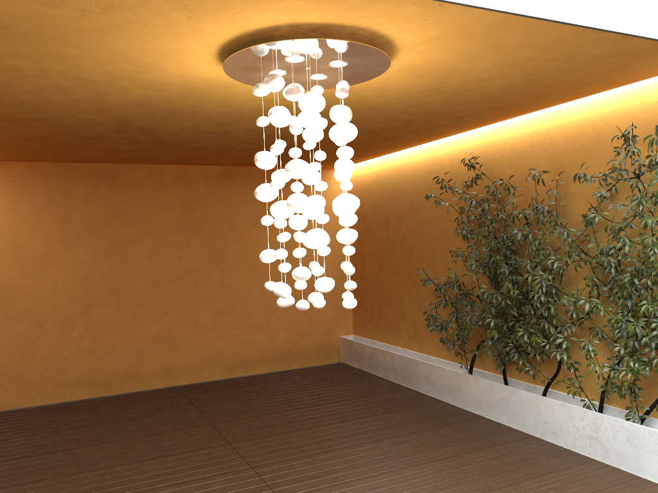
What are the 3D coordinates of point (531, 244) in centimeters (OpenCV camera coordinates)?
(185, -1, 521)

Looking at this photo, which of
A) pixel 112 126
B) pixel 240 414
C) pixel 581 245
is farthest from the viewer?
pixel 240 414

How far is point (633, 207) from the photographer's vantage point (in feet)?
14.9

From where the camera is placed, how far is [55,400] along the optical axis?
7.09m

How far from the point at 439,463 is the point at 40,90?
4.15 meters

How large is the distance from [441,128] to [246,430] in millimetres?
3667

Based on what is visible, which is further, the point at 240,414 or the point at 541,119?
the point at 240,414

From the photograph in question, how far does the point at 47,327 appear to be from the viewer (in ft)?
23.1

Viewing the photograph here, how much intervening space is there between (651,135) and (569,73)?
29.0 inches

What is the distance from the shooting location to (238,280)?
8.12m

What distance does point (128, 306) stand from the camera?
7474mm

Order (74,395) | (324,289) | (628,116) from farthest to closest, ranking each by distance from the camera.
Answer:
1. (74,395)
2. (628,116)
3. (324,289)

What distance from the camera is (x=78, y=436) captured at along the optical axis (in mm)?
5737

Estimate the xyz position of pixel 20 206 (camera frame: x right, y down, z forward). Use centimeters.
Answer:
(-375, -49, 694)

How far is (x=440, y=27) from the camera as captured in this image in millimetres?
3045

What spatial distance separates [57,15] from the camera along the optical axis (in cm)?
269

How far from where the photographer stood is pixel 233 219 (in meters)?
8.10

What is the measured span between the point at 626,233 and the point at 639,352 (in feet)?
2.93

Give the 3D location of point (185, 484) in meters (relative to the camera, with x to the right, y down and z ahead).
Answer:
(-1.13, 1.87, 4.47)

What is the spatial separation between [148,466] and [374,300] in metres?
4.20

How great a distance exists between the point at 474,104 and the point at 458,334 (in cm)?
231

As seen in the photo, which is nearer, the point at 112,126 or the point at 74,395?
the point at 112,126

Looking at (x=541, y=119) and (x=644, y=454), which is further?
(x=541, y=119)
